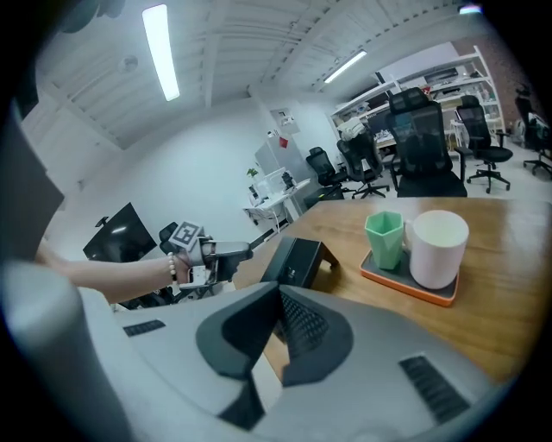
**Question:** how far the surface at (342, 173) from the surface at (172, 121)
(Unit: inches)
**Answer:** 118.6 inches.

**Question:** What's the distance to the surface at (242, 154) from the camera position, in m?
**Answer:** 1.989 metres.

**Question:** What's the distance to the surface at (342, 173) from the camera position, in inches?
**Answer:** 82.4 inches.

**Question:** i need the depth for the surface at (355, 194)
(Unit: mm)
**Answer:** 2005 millimetres.

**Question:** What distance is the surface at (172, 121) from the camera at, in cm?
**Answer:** 143.2 centimetres.

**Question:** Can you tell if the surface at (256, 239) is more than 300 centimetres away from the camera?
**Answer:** No.

